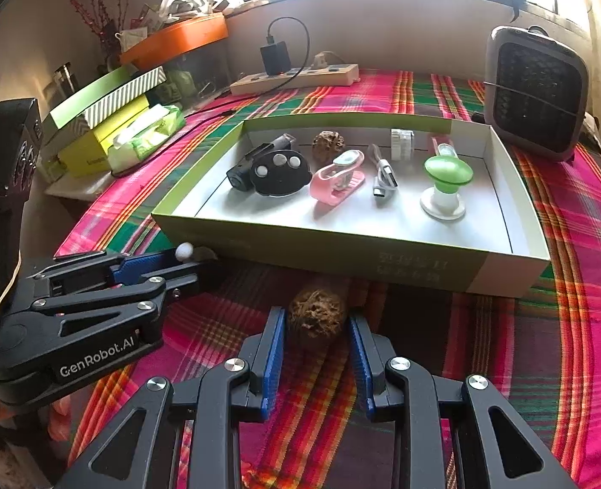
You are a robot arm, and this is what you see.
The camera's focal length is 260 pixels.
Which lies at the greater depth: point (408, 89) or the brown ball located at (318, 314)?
point (408, 89)
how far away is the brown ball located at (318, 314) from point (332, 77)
41.4 centimeters
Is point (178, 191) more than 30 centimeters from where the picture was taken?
no
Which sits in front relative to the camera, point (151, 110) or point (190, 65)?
point (151, 110)
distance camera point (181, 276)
13.2 centimeters
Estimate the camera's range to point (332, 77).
37.7 centimeters
